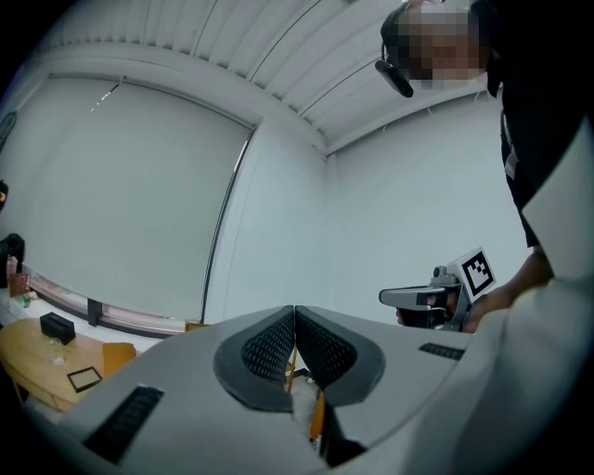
Point (201, 198) lies at roughly 0.94 m from the camera.
The distance of point (201, 198) from point (223, 166) is about 0.36 m.
The distance between the lens and point (337, 152) is 1.75 m.
The depth at point (223, 166) is 1.06 m.
The distance of point (337, 152) from point (272, 140) is about 0.99 m.
The z-distance from the camera to point (309, 152) is 1.59 m.
Point (314, 275) and point (409, 292) sit about 1.25 m from each other.
Point (314, 275) has a depth from the camera of 1.38 m.
